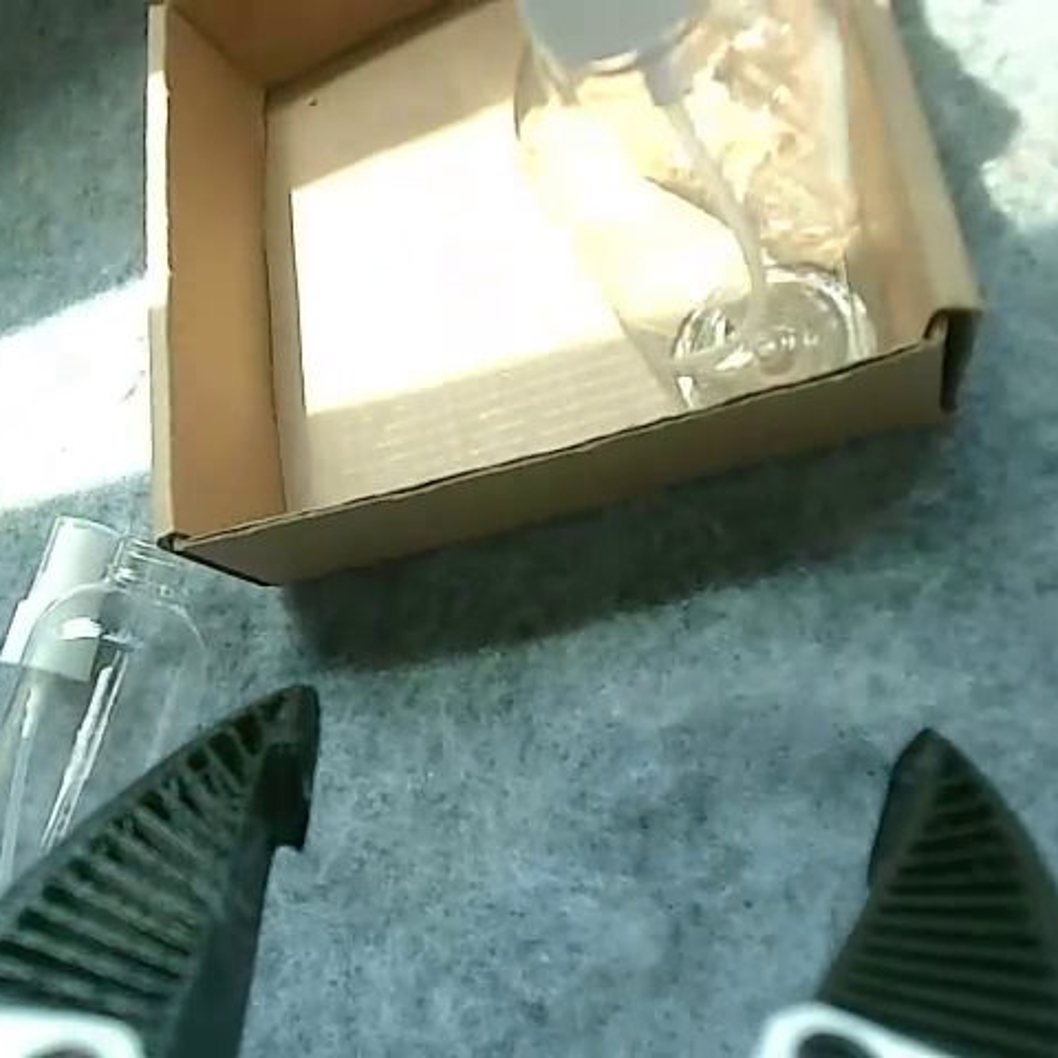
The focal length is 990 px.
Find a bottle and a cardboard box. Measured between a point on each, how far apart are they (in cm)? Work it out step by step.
Bottle: pixel (721, 236), depth ≈ 20.7 cm
Cardboard box: pixel (395, 373), depth ≈ 23.8 cm
Difference in the image plane ≈ 7.2 cm
Depth difference = 23.8 − 20.7 = 3.1 cm
Straight-line distance = √(difference in the image plane² + depth difference²) = √(7.2² + 3.1²) = 7.8 cm
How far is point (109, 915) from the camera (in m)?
0.085
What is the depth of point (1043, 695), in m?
0.161
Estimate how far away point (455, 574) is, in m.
0.219
